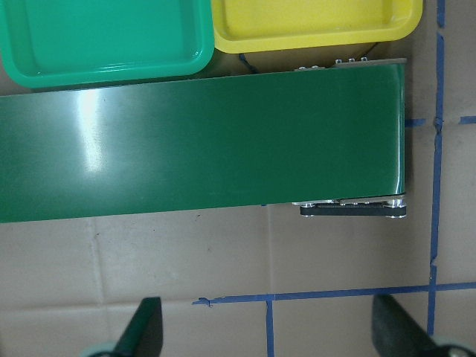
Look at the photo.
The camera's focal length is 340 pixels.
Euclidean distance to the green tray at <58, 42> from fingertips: 0.444 m.
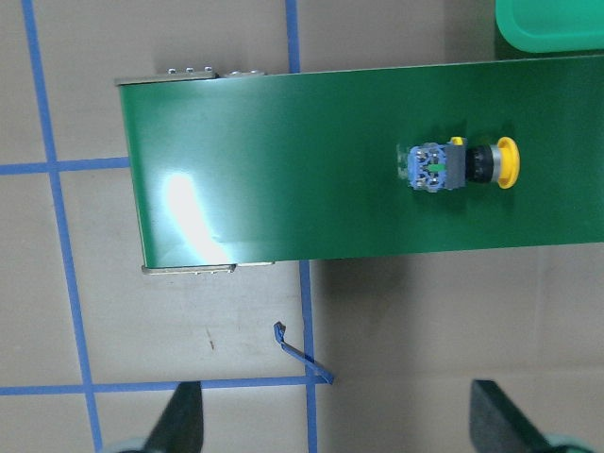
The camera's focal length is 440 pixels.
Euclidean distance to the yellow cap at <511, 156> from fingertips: 0.236 m.
